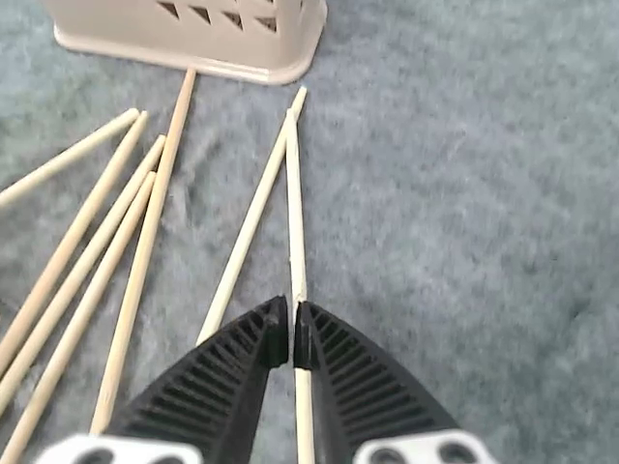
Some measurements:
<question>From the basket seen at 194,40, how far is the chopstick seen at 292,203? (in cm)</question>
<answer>9.9 centimeters</answer>
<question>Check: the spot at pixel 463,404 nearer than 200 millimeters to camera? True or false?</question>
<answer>true</answer>
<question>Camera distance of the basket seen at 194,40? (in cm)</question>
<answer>21.5 centimeters</answer>
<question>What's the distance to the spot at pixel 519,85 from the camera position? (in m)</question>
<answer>0.218 meters</answer>
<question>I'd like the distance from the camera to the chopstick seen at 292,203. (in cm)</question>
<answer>19.1 centimeters</answer>
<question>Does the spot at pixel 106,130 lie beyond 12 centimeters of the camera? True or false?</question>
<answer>true</answer>
